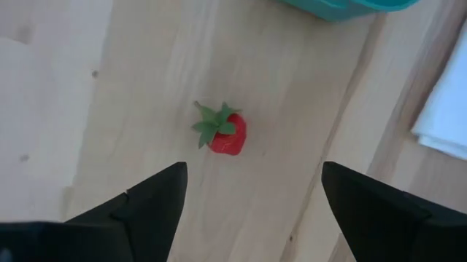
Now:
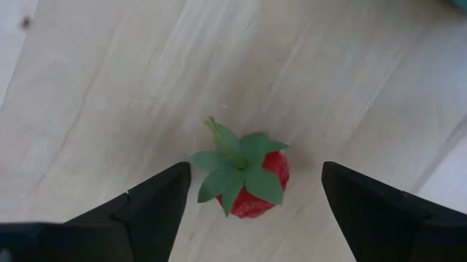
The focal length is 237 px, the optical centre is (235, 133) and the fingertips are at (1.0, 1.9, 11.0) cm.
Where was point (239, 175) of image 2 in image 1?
[216, 129]
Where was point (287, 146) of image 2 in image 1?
[240, 110]
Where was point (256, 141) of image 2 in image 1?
[224, 110]
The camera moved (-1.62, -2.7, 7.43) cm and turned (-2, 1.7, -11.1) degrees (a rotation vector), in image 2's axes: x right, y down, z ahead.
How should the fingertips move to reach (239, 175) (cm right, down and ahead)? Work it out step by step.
In image 1: (216, 129)
Lens distortion: small
Corrected for the turn = (216, 129) rotated by (2, -1.7, 11.1) degrees = (211, 116)
Parallax in y = 116 − 175 = -59 px
Pixels from centre = 116 − 133 = -17 px
Depth = (focal length × move down − pixels from centre × move ahead) ÷ parallax = (237 × (-2.7) − (-17) × 7.43) ÷ (-59) = (-639.9 − (-126.31)) ÷ (-59) = -513.59 ÷ (-59) = 8.7 cm
Right of the camera = (x − centre x) × depth ÷ focal length = (239 − 235) × 8.7 ÷ 237 = 0.1 cm
Down from the camera = (y − centre y) × depth ÷ focal length = (175 − 133) × 8.7 ÷ 237 = 1.5 cm
From the fingertips = (right, down, depth) − fingertips = (0.1, 1.5, 8.7) − (1.0, 1.9, 11.0) = (-0.9, -0.4, -2.3) cm
Between the fingers? maybe
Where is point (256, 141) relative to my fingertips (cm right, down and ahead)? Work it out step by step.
In image 1: (224, 110)
Lens distortion: small
Corrected for the turn = (224, 110) rotated by (2, -1.7, 11.1) degrees = (222, 99)
Parallax in y = 99 − 141 = -42 px
Pixels from centre = 99 − 133 = -34 px
Depth = (focal length × move down − pixels from centre × move ahead) ÷ parallax = (237 × (-2.7) − (-34) × 7.43) ÷ (-42) = (-639.9 − (-252.62)) ÷ (-42) = -387.28 ÷ (-42) = 9.2 cm
Right of the camera = (x − centre x) × depth ÷ focal length = (256 − 235) × 9.2 ÷ 237 = 0.8 cm
Down from the camera = (y − centre y) × depth ÷ focal length = (141 − 133) × 9.2 ÷ 237 = 0.3 cm
From the fingertips = (right, down, depth) − fingertips = (0.8, 0.3, 9.2) − (1.0, 1.9, 11.0) = (-0.2, -1.6, -1.8) cm
Between the fingers? no
